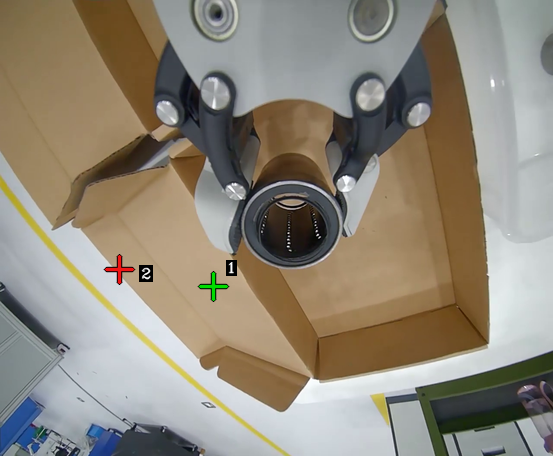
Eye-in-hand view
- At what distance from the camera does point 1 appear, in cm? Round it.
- 25 centimetres
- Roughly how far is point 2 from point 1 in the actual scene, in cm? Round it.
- 20 centimetres
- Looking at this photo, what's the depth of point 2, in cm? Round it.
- 32 centimetres
